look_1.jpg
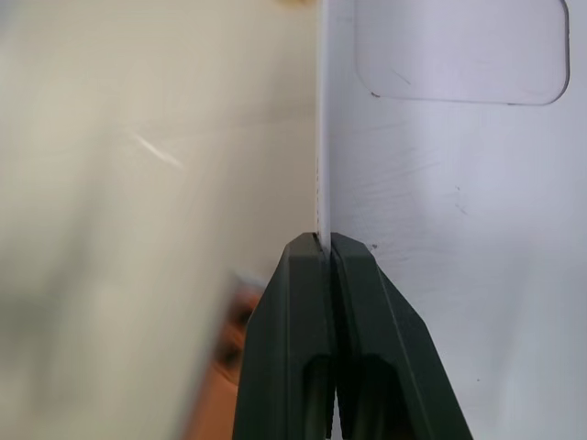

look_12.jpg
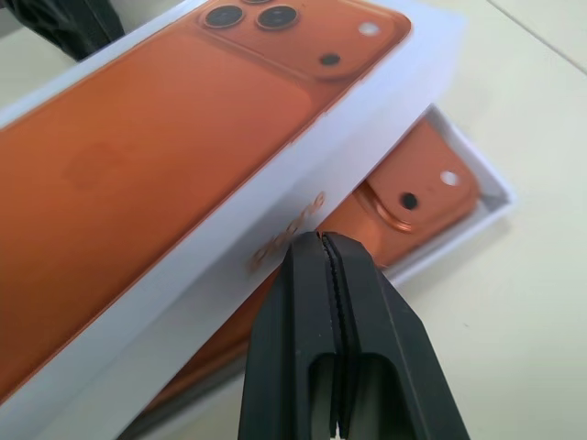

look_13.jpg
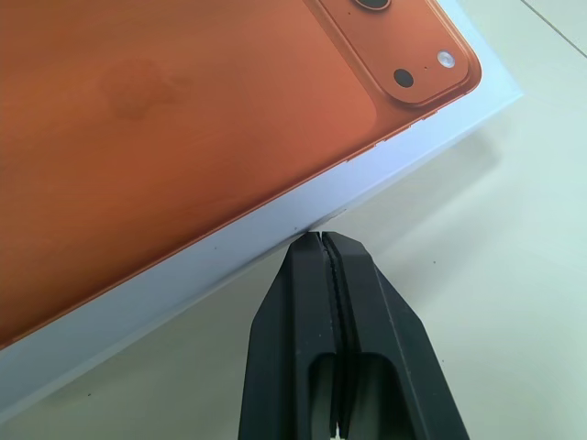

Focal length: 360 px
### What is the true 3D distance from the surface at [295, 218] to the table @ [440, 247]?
About 7.7 cm

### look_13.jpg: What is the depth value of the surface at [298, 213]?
About 8.8 cm

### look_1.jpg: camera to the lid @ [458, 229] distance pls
About 11.3 cm

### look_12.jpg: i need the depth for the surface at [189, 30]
About 11.9 cm

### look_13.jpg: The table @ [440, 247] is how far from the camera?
About 13.9 cm

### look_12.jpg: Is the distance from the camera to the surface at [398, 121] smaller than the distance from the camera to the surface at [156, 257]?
No

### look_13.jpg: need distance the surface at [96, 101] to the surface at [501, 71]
About 12.5 cm

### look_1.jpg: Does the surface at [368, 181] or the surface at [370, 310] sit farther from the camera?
The surface at [368, 181]

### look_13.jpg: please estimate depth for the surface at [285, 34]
About 10.9 cm

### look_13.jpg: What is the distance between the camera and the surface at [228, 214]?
About 9.0 cm

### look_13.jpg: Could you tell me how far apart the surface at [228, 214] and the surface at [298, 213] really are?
About 1.7 cm

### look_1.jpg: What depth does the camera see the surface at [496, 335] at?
About 10.6 cm

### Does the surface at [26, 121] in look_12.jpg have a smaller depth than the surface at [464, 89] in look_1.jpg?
Yes

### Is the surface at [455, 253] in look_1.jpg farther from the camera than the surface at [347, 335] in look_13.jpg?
Yes

